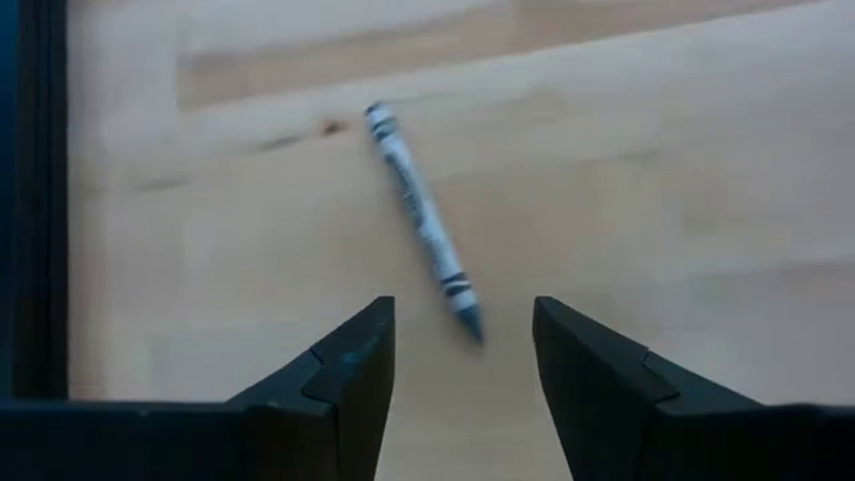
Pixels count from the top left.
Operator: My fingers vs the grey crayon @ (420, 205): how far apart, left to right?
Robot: left by 1.4 centimeters
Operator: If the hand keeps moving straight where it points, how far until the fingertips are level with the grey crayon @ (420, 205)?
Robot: 5.4 centimeters
